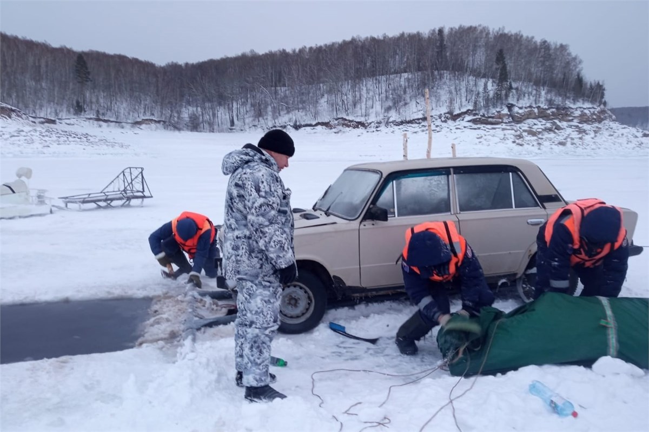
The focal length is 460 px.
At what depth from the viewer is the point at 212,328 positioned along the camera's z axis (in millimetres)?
4809

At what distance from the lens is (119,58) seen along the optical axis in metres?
58.2

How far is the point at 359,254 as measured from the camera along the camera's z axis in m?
4.78

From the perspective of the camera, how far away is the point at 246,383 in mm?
3285

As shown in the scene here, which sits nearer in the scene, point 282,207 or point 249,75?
point 282,207

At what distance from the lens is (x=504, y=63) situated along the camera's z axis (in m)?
47.8

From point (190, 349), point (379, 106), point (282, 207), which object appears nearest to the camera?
point (282, 207)

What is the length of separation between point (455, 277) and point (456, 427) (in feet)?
5.17

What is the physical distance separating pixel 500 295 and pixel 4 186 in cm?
1122

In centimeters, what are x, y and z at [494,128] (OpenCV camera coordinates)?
(1401, -726, 3822)

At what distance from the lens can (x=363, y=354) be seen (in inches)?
170

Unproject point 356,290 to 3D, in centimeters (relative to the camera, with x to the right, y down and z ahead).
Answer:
(33, 78, 485)

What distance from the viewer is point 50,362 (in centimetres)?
407

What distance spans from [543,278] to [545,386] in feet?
4.06

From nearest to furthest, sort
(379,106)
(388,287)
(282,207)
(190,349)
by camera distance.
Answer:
(282,207) → (190,349) → (388,287) → (379,106)

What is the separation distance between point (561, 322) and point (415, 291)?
3.76 feet

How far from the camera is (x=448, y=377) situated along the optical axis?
354 centimetres

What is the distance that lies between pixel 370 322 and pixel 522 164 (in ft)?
8.35

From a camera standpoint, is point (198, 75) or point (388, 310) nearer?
point (388, 310)

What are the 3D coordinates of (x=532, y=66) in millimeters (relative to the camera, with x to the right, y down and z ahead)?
(23923, -17204, 53219)

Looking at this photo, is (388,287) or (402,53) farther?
(402,53)

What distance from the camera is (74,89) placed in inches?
1921

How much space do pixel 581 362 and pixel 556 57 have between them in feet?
197
